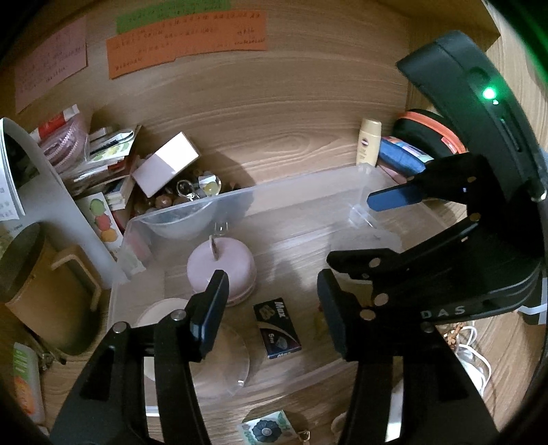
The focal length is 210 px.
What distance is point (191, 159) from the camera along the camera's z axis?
19.7cm

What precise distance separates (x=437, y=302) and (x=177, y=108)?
300 millimetres

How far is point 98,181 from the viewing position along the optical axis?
136mm

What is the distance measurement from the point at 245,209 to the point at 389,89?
1.224ft

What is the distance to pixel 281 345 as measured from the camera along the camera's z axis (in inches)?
5.41

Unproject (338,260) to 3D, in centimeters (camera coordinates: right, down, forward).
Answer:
(4.2, 2.5, 13.1)

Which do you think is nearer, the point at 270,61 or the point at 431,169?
the point at 431,169

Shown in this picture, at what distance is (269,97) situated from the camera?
257 mm

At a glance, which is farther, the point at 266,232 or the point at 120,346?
the point at 266,232

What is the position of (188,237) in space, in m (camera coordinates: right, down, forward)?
(-0.091, 0.017, 0.213)

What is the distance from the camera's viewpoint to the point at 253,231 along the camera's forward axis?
0.740 feet

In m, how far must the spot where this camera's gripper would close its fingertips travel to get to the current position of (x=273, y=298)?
0.062

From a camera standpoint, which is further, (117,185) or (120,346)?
(117,185)

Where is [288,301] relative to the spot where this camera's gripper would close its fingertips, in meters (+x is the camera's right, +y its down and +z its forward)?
(0.014, 0.037, 0.048)

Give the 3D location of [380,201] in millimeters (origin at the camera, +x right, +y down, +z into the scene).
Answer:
(92, -17, 165)

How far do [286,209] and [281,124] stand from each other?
14.9cm

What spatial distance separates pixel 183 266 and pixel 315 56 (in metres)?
0.335

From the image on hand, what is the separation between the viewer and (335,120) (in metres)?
0.316

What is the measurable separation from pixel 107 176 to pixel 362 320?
0.210 metres

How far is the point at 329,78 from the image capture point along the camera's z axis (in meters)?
0.266

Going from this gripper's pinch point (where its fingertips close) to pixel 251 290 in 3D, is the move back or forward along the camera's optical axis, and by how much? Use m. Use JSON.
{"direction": "forward", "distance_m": 0.047}

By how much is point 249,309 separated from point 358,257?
10.6 centimetres

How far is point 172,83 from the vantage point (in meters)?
0.195

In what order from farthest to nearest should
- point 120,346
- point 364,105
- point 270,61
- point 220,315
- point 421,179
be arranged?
point 364,105 > point 270,61 > point 421,179 > point 220,315 > point 120,346

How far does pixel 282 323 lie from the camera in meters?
0.151

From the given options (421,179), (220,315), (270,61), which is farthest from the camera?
(270,61)

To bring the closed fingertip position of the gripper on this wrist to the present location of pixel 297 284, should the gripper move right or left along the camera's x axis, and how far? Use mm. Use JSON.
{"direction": "right", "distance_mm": 22}
